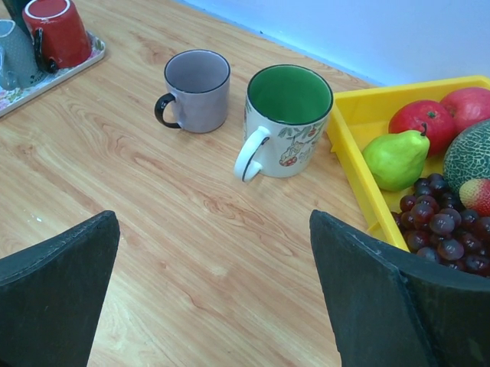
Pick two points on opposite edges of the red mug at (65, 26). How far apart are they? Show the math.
Real span ≈ 7.0 cm
Endpoints: (42, 39), (81, 19)
Apparent span = √((81 - 42)² + (39 - 19)²) = 44 px
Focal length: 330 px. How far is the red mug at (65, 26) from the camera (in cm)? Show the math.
Distance from the camera = focal length · real span / apparent span = 330 · 7.0 / 44 = 52.5 cm
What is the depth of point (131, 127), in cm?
50.5
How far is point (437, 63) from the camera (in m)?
0.500
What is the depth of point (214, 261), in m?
0.392
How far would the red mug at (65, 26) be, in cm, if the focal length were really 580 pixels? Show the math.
Distance from the camera = focal length · real span / apparent span = 580 · 7.0 / 44 = 92.3 cm
